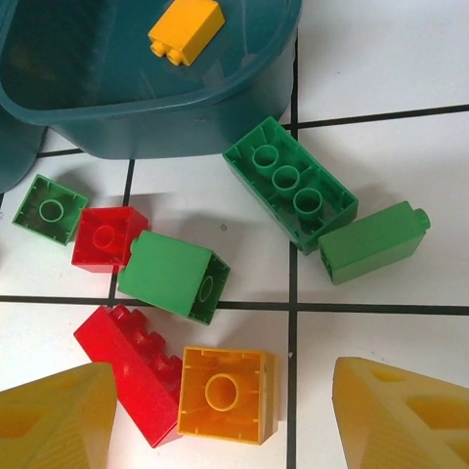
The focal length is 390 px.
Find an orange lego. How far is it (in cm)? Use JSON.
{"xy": [230, 386], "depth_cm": 14.9}
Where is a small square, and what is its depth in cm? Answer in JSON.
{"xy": [50, 210], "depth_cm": 22.5}
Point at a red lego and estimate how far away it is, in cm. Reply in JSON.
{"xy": [112, 336], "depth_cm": 17.3}
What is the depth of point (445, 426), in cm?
7.0
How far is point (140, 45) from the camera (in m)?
0.267
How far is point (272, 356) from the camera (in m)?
0.160
